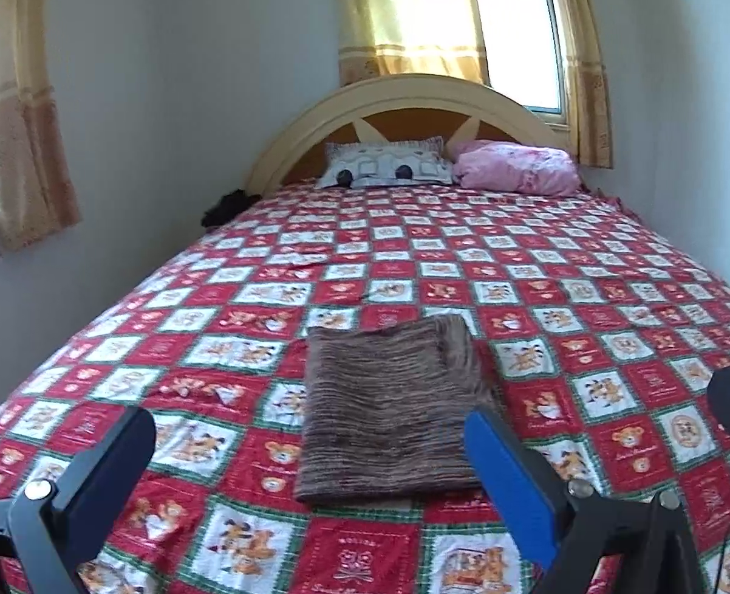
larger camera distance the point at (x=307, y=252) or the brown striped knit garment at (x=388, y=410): The point at (x=307, y=252).
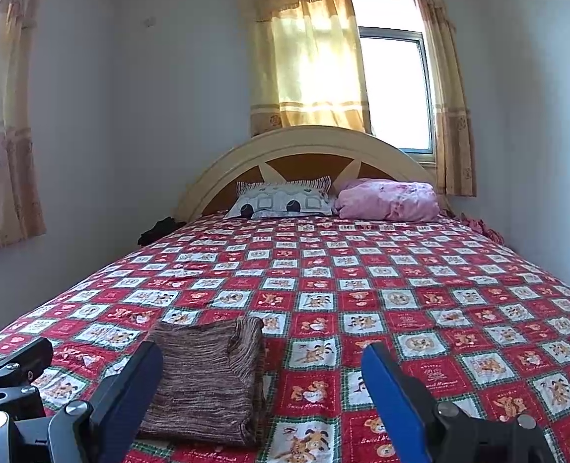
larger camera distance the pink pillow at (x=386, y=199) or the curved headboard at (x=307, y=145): The curved headboard.
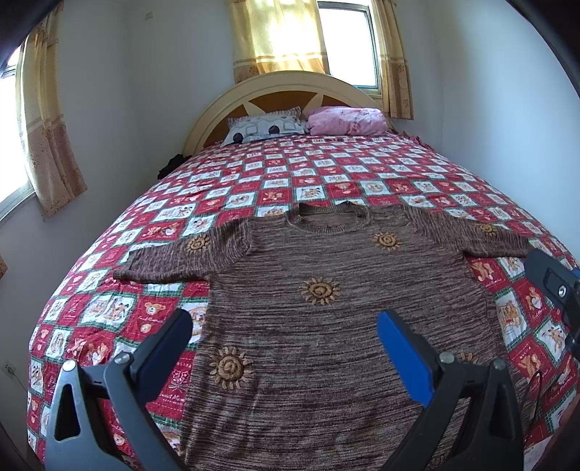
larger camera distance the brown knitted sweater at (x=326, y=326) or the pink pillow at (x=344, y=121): The pink pillow.
